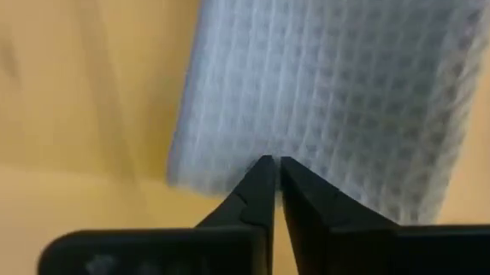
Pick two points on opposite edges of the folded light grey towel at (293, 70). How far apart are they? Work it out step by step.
Actual size ≈ 11.8 cm
Edge pixels: (191, 54), (470, 98)
Size in pixels = √((470 - 191)² + (98 - 54)²) = 282 px
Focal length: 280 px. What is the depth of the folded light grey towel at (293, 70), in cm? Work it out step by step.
Depth = focal length · actual size / size in pixels = 280 · 11.8 / 282 = 11.7 cm
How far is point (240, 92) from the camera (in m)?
0.12
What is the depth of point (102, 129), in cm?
13.6
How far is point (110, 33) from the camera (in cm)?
12.8
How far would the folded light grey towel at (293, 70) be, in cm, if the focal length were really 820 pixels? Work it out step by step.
Depth = focal length · actual size / size in pixels = 820 · 11.8 / 282 = 34.3 cm
